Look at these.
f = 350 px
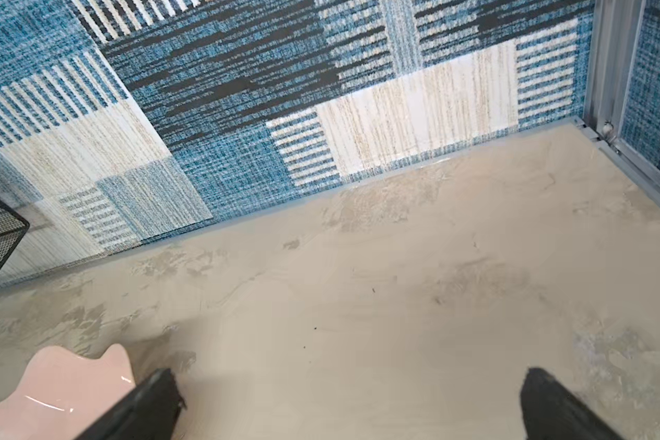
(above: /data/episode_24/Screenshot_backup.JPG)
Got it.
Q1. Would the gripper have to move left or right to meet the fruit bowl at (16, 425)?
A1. left

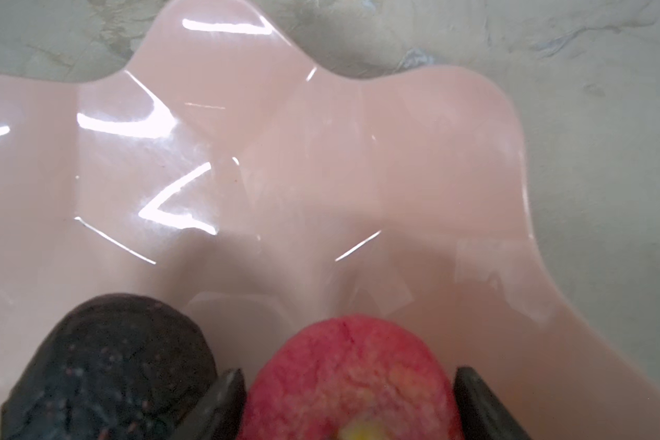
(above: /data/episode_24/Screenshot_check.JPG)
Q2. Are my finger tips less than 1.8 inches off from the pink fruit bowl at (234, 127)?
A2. no

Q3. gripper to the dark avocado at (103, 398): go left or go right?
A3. left

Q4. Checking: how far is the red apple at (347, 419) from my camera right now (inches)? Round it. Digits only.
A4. 3

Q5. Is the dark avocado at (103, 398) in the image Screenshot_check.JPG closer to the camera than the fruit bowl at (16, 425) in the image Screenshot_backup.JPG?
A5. yes

